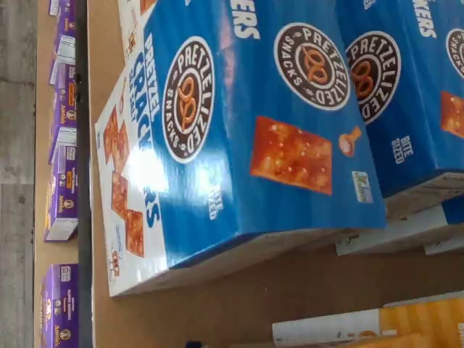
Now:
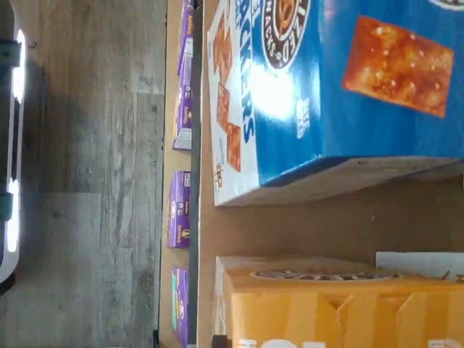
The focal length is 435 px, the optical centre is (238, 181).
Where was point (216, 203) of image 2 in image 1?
[112, 294]
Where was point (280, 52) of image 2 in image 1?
[185, 144]
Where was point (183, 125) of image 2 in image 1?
[59, 215]
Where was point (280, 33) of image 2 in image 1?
[184, 128]
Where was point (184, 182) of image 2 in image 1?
[61, 277]
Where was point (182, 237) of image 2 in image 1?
[60, 339]
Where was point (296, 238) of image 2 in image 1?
[196, 321]
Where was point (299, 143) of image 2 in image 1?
[213, 223]
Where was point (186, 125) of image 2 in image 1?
[62, 215]
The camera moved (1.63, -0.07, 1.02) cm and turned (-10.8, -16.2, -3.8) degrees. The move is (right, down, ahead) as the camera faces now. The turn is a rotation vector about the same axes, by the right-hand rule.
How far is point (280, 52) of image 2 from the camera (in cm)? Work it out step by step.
Same point in image 1: (185, 144)
Lens distortion: small
Corrected for the turn = (185, 144) rotated by (10.8, 16.2, 3.8) degrees = (315, 59)
Shift in x = 315 - 280 = 35 px
Pixels from centre = 315 - 238 = 77 px
Depth = (focal length * move right - pixels from centre * move ahead) / shift = (435 * 1.63 - 77 * 1.02) / 35 = (709.05 - 78.54) / 35 = 630.51 / 35 = 18.0 cm
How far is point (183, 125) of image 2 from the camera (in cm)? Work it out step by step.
Same point in image 1: (59, 215)
Lens distortion: small
Corrected for the turn = (59, 215) rotated by (10.8, 16.2, 3.8) degrees = (192, 125)
Shift in x = 192 - 183 = 9 px, too small to triangulate
Depth: about 81.0 cm
